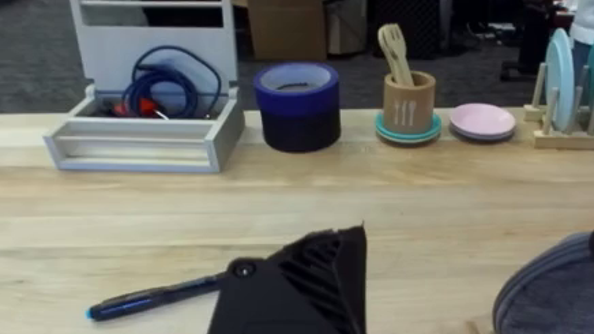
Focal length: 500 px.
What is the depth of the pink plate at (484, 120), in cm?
59.5
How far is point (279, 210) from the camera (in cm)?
48.4
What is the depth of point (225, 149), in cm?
55.5
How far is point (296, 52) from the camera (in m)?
3.149
